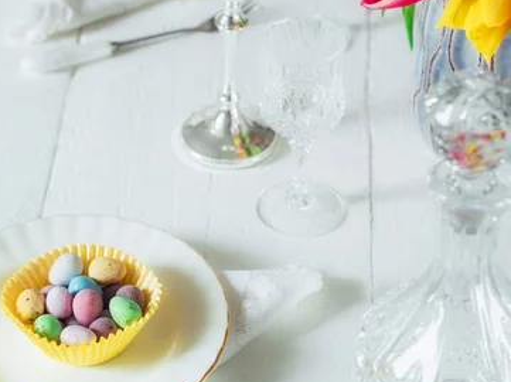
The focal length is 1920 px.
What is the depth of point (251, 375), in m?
1.188
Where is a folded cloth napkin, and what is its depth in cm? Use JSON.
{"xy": [82, 4], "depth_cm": 147.4}
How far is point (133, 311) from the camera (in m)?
1.172
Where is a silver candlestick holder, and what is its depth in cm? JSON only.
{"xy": [230, 116], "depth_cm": 137.3}
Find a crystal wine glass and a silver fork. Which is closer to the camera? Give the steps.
Crystal wine glass: pixel (303, 119), depth ≈ 128.0 cm
Silver fork: pixel (104, 48), depth ≈ 144.1 cm
Depths: 128.0 < 144.1
Closer to the camera: crystal wine glass
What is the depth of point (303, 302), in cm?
123.4
